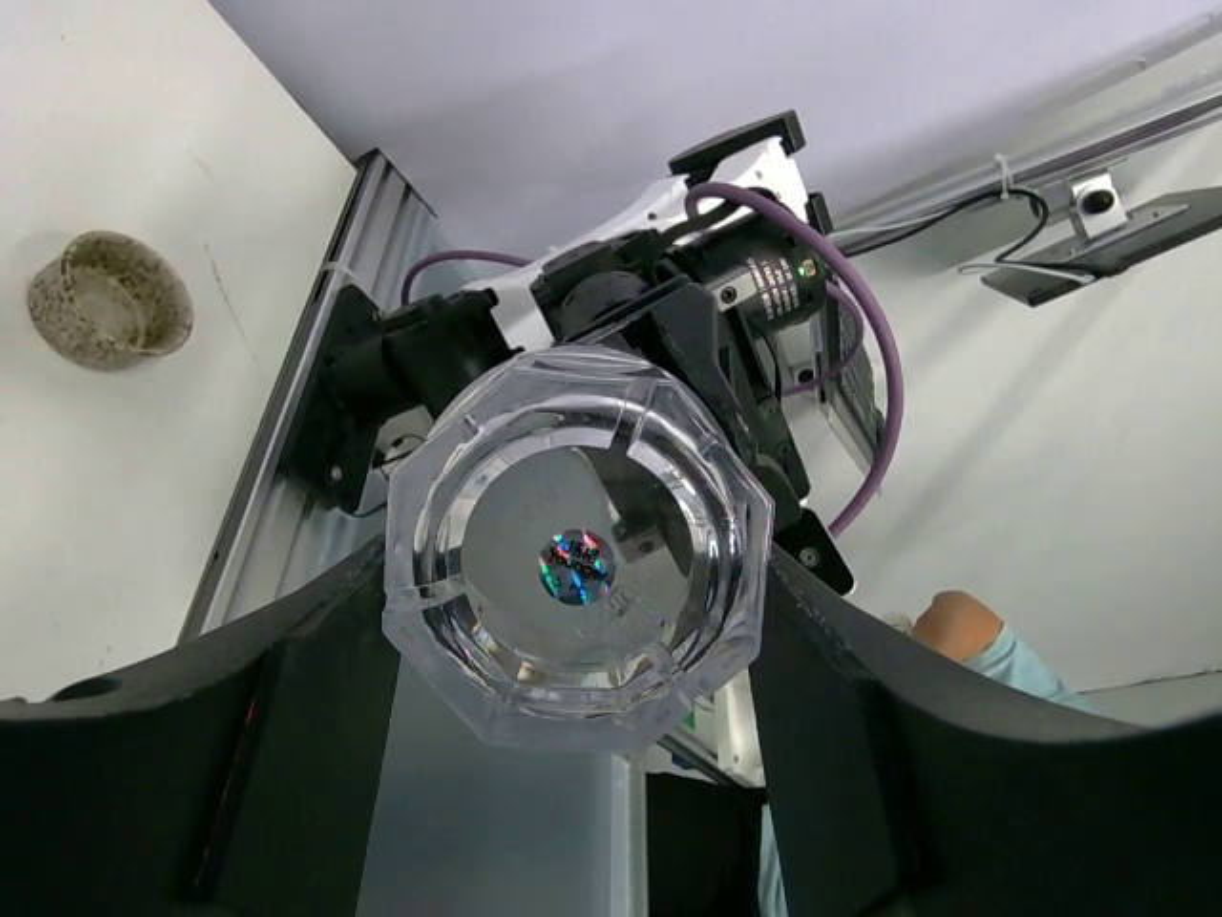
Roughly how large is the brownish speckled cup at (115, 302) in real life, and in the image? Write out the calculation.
Real size: about 7.8 cm
Endpoints: (61, 357), (161, 257)
Size in the image = sqrt((161 - 61)^2 + (357 - 257)^2) = 141 px
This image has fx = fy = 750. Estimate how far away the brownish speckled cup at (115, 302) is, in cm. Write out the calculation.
Distance from the camera = focal length * real size / size in the image = 750 * 7.8 / 141 = 41.5 cm
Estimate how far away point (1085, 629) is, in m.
1.742
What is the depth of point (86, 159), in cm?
45.0
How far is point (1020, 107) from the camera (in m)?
0.710
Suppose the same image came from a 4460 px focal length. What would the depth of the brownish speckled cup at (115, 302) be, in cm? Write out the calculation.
Distance from the camera = focal length * real size / size in the image = 4460 * 7.8 / 141 = 246.7 cm
